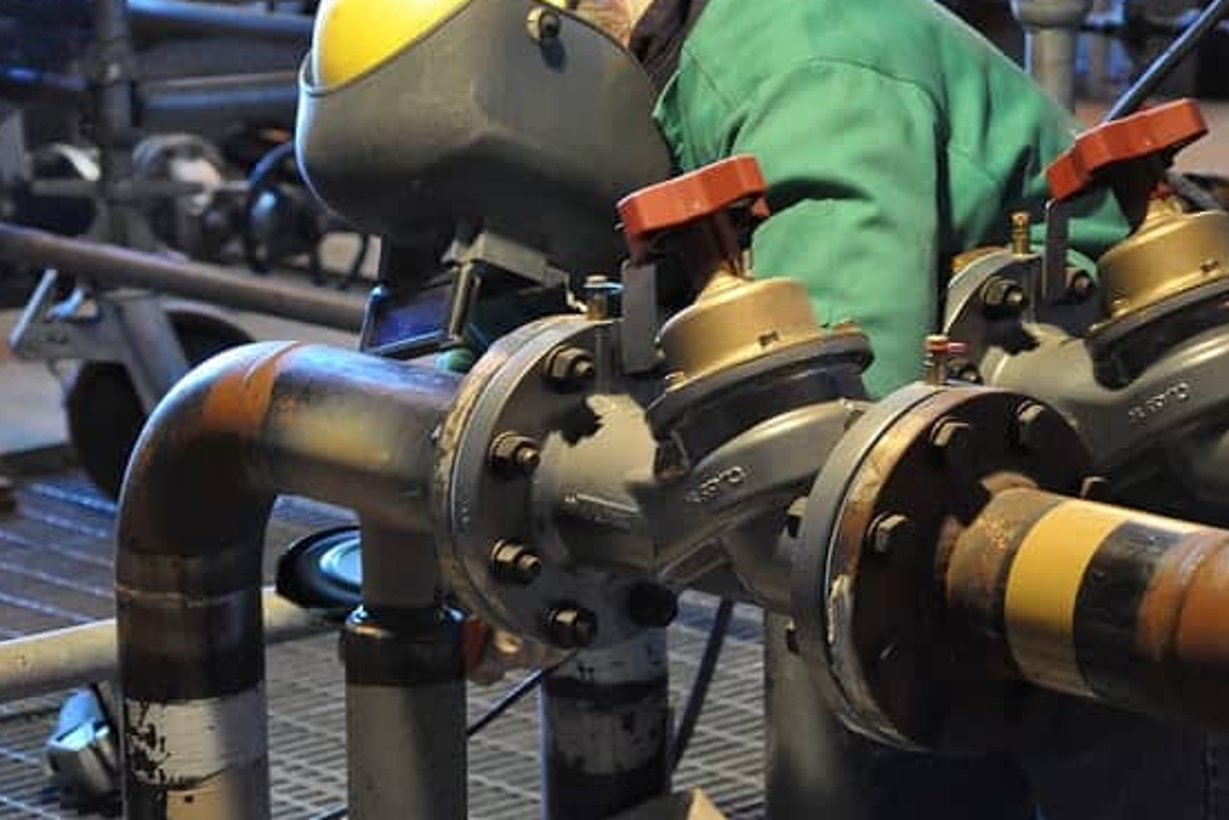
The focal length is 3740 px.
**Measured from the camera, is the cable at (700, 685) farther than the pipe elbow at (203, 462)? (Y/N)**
Y

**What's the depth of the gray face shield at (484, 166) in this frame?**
Approximately 2.9 metres

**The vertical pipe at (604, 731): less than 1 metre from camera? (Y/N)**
N

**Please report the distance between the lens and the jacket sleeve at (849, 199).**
Approximately 2.8 metres

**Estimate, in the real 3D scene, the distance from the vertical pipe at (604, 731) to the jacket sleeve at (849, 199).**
Approximately 0.8 metres

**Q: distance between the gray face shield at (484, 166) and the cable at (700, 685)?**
Approximately 1.0 metres

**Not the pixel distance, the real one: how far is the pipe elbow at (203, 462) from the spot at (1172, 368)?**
Approximately 0.7 metres

